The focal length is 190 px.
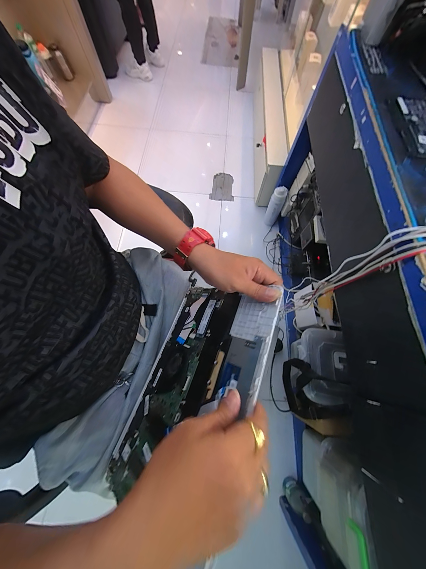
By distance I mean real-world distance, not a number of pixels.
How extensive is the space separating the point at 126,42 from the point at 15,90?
248.3cm

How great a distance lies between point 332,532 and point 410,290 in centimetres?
66.2

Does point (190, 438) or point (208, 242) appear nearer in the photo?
point (190, 438)

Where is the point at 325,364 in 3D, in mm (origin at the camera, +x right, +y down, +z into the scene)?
(398, 280, 678)

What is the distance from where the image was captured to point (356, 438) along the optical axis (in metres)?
0.578

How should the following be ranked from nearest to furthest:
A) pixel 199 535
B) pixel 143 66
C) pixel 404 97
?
pixel 199 535 < pixel 404 97 < pixel 143 66

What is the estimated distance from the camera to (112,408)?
0.361 metres

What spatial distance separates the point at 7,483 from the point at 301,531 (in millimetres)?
853

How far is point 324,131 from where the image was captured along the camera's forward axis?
2.356ft

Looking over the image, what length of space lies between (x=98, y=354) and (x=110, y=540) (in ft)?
0.669

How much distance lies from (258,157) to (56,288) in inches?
59.26

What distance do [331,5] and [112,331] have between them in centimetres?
202.5

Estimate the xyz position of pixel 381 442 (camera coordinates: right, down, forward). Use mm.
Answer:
(476, 440, 540)

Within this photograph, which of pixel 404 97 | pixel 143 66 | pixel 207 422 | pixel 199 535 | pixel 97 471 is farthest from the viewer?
pixel 143 66

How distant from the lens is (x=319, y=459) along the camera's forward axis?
23.84 inches

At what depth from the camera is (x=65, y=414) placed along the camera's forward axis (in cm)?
31.2

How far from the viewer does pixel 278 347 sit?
0.966 meters

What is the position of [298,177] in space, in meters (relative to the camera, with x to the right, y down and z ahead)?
(0.432, -0.535, 0.950)

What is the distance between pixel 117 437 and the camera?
13.48 inches

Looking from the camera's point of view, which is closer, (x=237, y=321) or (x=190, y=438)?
(x=190, y=438)

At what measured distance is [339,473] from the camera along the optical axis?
50.9 centimetres

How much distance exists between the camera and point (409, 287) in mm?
316
